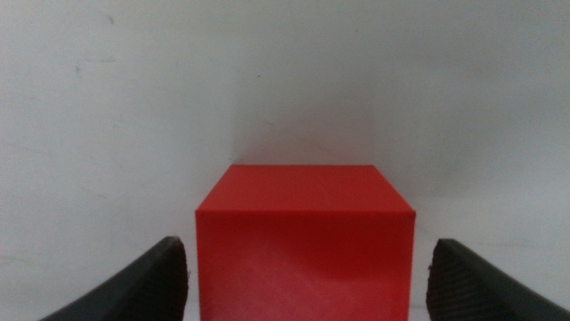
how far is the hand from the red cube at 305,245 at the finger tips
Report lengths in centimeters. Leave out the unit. 2.5
